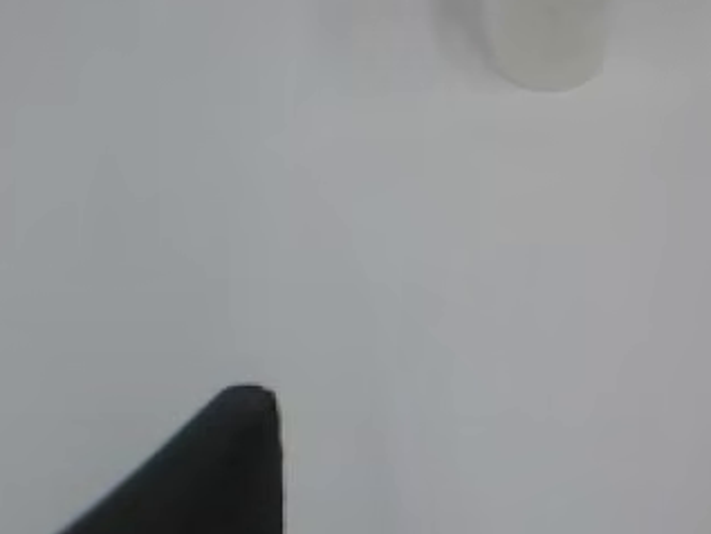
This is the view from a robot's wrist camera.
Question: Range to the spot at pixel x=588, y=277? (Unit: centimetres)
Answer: around 41.0 centimetres

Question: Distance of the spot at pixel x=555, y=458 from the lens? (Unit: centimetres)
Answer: around 37.3 centimetres

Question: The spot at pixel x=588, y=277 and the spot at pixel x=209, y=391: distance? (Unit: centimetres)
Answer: around 14.3 centimetres

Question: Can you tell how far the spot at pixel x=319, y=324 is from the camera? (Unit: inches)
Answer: around 16.2 inches

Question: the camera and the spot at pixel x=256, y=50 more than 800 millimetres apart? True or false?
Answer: false

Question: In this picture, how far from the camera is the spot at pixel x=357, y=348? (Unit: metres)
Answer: around 0.404 metres

